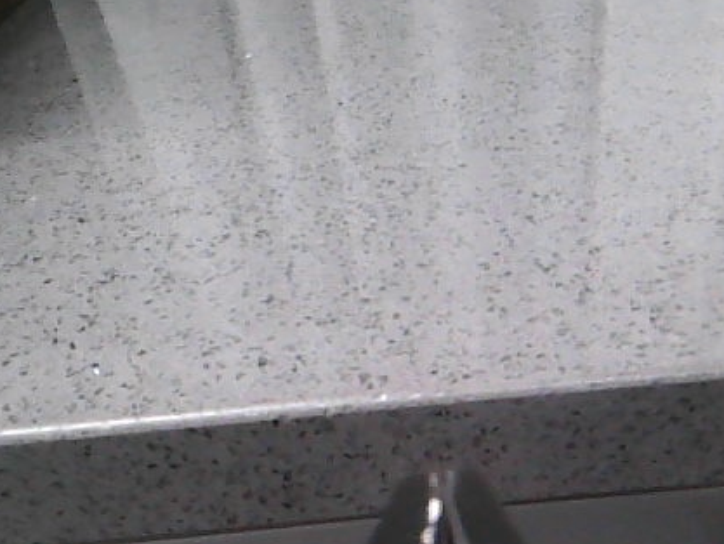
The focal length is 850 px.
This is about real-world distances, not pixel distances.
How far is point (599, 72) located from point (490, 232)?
124mm

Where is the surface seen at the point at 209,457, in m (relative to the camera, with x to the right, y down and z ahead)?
(-0.036, 0.044, 0.205)

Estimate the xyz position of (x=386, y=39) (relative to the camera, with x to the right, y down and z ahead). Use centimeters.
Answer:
(1.1, -10.5, 39.0)

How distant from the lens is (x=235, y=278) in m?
0.247

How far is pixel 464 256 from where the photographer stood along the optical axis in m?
0.243

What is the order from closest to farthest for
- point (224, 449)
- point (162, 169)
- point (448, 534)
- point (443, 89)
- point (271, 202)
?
point (448, 534) < point (224, 449) < point (271, 202) < point (162, 169) < point (443, 89)

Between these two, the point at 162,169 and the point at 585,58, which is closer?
the point at 162,169

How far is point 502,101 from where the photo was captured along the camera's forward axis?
0.325 m

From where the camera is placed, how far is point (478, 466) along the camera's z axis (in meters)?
0.203

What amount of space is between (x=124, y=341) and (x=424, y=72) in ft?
0.605

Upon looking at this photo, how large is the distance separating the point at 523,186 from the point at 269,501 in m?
0.127

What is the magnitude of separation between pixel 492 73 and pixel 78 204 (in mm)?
166

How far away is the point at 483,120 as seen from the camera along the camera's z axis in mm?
312

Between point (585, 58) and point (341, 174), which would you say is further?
point (585, 58)

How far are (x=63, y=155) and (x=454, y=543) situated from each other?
27.2cm

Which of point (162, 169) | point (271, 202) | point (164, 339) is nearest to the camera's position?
point (164, 339)

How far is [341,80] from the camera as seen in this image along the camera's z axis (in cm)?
35.6

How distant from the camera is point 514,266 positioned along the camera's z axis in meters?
0.235

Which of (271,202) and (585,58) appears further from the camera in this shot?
(585,58)

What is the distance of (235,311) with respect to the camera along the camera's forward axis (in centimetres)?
23.4

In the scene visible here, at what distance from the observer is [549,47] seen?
0.364m

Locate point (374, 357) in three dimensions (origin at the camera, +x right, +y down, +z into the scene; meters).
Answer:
(0.003, 0.021, 0.212)

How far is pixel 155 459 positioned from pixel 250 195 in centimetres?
10.7
